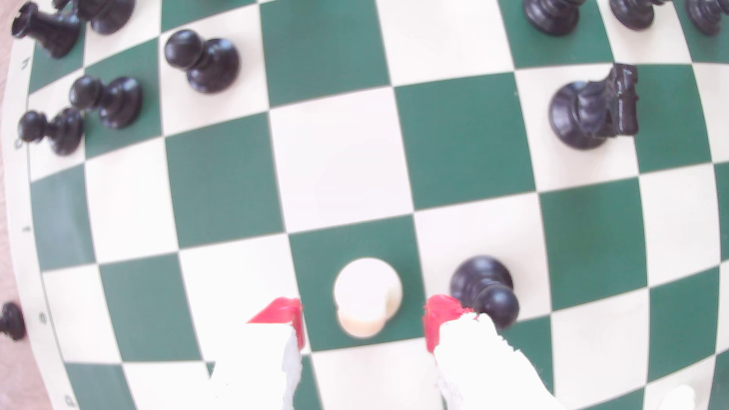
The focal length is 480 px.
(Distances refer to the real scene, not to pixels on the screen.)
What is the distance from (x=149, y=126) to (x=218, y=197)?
0.04 meters

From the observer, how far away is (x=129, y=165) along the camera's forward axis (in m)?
0.14

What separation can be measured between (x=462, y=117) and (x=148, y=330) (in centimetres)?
12.5

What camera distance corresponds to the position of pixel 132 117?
0.14 m

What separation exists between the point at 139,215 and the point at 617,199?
0.16 m

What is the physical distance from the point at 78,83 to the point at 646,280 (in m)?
0.19

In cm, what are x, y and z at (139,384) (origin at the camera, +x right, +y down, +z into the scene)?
(-8.3, 6.5, 14.6)

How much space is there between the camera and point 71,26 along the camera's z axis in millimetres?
140

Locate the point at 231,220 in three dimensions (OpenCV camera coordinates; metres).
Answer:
(-0.041, 0.005, 0.142)

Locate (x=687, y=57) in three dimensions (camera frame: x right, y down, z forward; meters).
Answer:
(0.119, -0.057, 0.131)

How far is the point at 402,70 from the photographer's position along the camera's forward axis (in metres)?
0.14

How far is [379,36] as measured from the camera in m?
0.14

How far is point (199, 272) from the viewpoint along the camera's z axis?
0.14 m

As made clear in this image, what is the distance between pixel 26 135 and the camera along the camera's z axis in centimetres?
11.8

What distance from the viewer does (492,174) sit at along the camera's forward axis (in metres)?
0.14

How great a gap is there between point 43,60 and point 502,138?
18.5 cm

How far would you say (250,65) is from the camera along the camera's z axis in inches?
5.55

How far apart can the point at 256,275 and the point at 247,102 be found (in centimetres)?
5.3
